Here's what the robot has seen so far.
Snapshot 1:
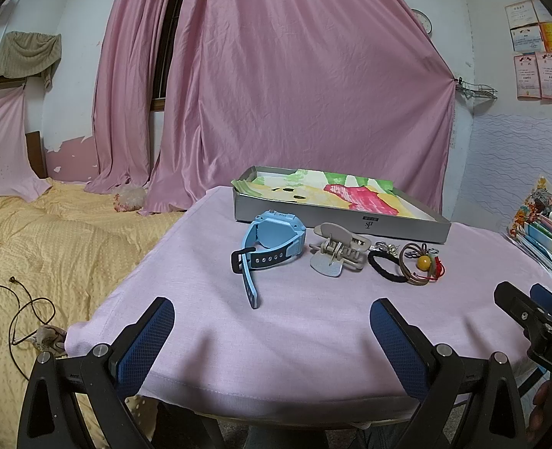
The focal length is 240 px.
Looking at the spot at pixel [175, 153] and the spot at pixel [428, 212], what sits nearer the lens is the spot at pixel [428, 212].
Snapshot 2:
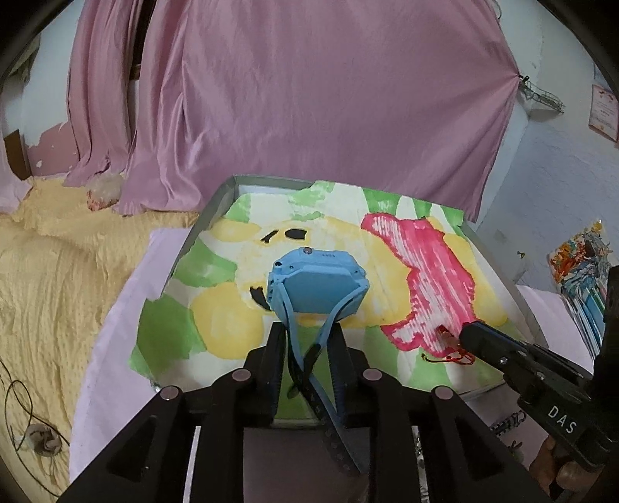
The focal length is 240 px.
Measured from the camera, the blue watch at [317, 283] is 12.7 centimeters away.
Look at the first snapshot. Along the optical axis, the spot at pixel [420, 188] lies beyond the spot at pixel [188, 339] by 99.7 centimeters.
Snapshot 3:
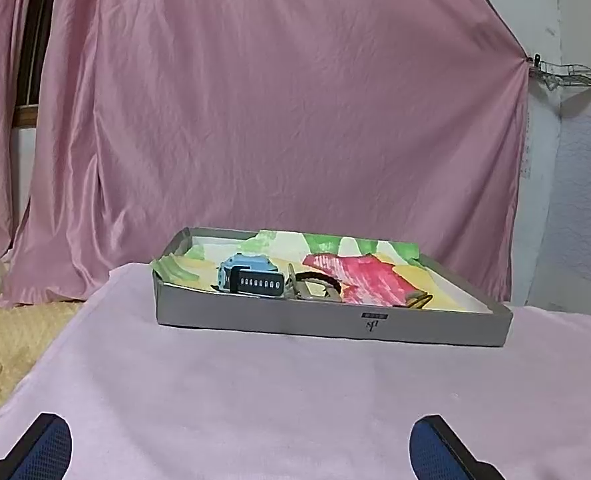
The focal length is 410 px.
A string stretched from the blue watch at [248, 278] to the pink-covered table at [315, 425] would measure 14.9 centimeters.
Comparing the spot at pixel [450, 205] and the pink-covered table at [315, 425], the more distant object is the spot at pixel [450, 205].
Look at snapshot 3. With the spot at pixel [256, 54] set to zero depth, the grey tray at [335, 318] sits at -79.8 centimeters.
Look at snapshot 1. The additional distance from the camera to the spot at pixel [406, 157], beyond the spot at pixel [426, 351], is 101.0 centimeters.
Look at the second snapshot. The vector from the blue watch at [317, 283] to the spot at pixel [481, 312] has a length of 21.8 centimeters.
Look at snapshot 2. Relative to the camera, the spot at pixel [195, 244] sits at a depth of 17.4 centimeters.
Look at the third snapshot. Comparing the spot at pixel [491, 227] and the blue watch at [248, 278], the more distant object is the spot at pixel [491, 227].
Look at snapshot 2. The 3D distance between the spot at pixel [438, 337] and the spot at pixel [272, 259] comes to 16.4 centimeters.
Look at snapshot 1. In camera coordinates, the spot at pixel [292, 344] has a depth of 14.2 centimeters.
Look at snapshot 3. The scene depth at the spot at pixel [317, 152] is 119.0 centimeters.
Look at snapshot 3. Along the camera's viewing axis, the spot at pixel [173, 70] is 107.6 centimeters out.
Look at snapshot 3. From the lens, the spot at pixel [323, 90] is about 117.4 centimeters away.
